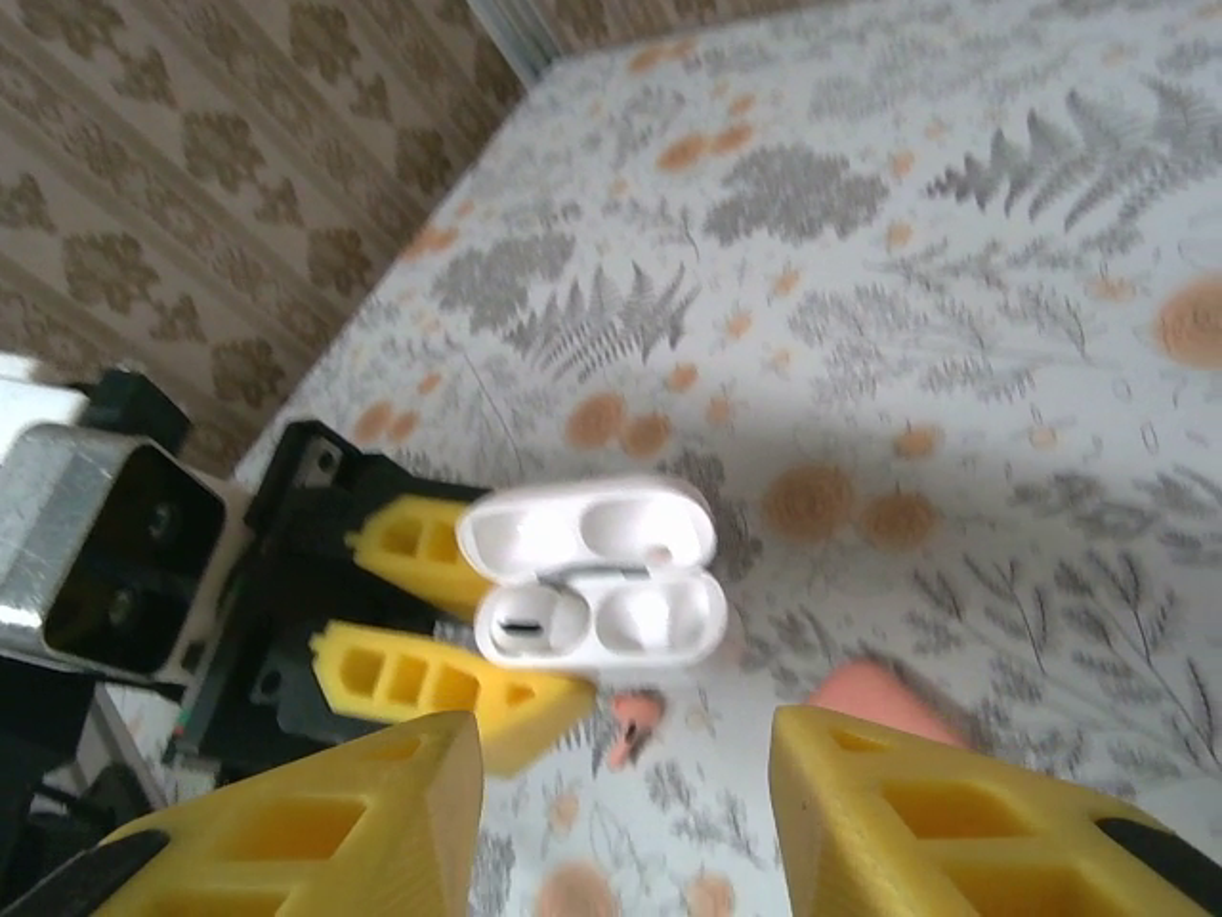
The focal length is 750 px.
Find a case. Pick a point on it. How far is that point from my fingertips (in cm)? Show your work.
Where the fingertips would meet: pixel (626, 742), depth ≈ 9.3 cm
Case: pixel (592, 562), depth ≈ 16.5 cm
Forward = object depth - fingertip depth = 16.5 - 9.3 = 7.2 cm
Right of the fingertips ≈ -0.6 cm
Down from the fingertips ≈ -1.3 cm
Distance = √(forward² + right² + down²) = √(7.2² + (-0.6)² + (-1.3)²) = 7.3 cm
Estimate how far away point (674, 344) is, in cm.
43.7
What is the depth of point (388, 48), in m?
0.728
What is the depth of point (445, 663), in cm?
17.2
